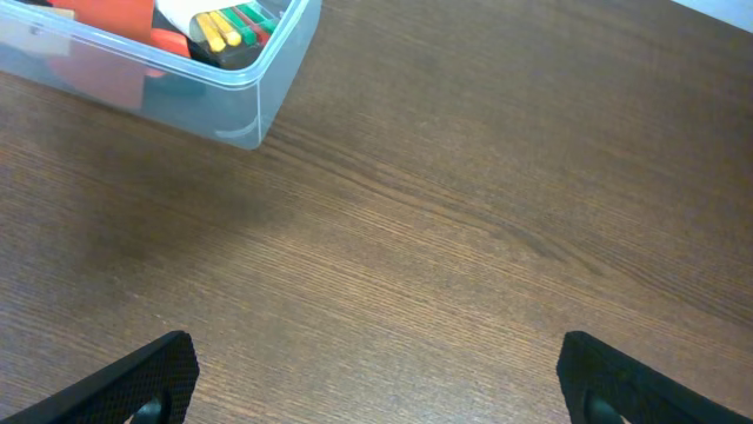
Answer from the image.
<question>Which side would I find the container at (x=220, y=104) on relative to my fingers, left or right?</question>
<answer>left</answer>
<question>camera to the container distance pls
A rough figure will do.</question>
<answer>24cm</answer>
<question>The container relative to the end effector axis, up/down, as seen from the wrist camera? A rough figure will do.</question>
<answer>3cm up</answer>
